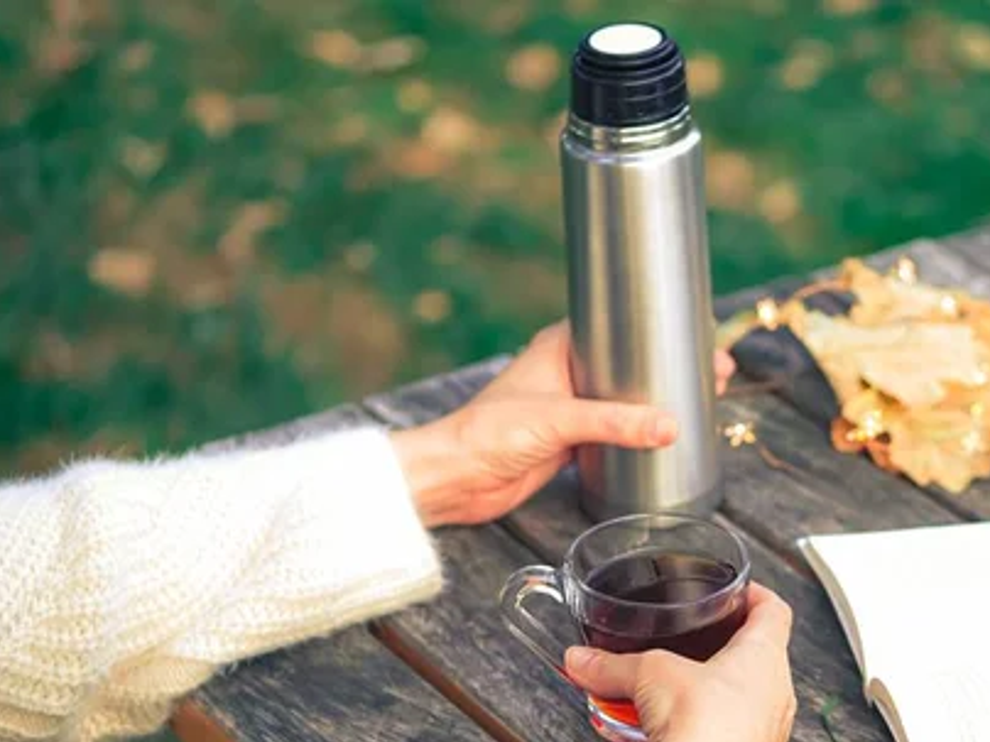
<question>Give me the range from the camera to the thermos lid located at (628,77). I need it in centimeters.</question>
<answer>approximately 138.6cm</answer>
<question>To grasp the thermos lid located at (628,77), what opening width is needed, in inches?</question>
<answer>approximately 2.0in</answer>
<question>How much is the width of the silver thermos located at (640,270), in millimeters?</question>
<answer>approximately 70mm</answer>
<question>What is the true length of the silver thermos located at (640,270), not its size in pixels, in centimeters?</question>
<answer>approximately 23.9cm</answer>
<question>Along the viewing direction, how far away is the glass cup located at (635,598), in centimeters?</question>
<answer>approximately 137.6cm</answer>
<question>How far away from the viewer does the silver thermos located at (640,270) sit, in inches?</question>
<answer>approximately 56.7in</answer>
